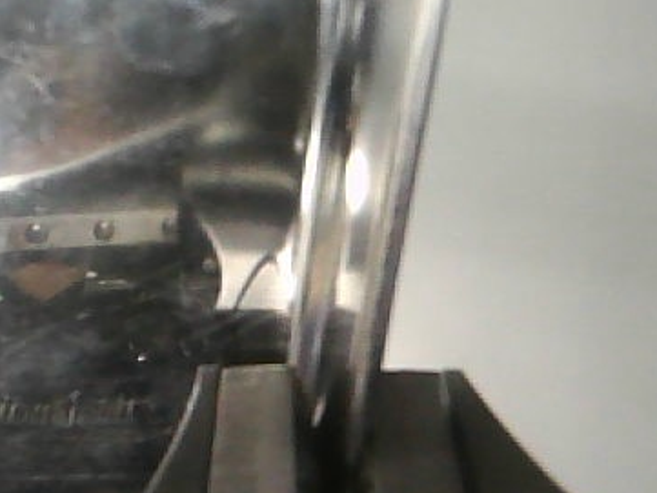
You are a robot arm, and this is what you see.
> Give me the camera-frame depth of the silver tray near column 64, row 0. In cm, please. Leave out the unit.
14.9
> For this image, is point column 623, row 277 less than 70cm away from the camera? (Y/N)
N.
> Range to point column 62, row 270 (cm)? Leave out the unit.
15.9
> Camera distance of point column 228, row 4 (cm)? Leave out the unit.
14.6
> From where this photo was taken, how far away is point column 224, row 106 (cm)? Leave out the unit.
15.0
